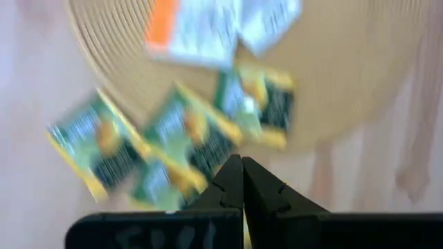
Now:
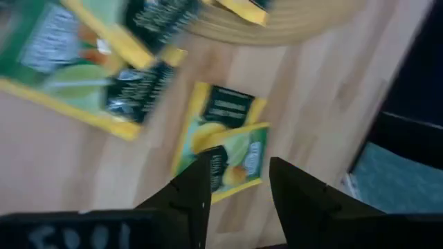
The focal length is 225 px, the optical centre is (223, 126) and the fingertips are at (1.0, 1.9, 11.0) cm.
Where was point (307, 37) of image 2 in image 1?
[335, 140]
